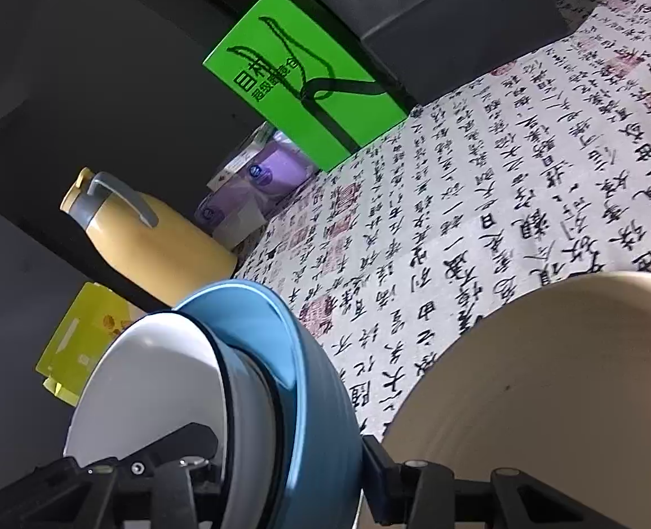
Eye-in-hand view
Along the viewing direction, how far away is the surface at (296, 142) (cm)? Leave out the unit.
67.2
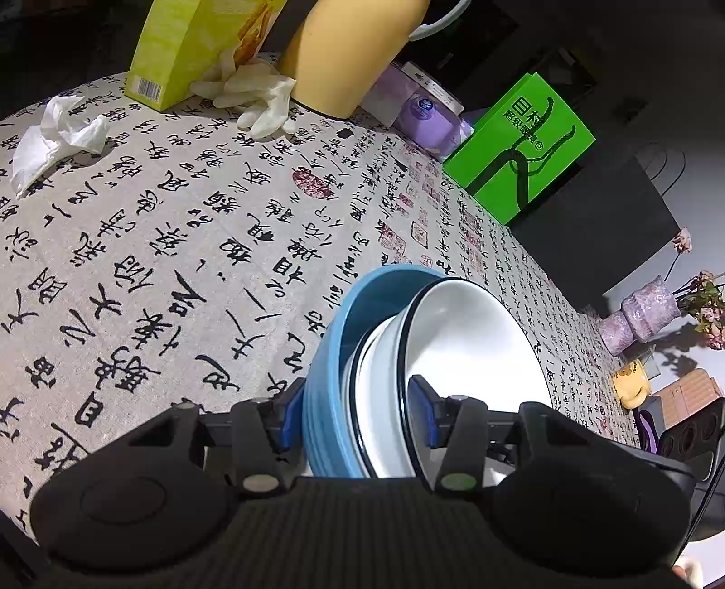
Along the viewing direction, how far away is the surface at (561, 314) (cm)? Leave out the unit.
57.6
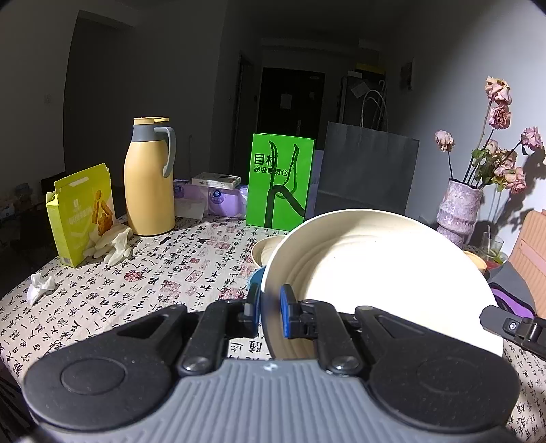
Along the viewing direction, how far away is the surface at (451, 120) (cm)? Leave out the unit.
124.7
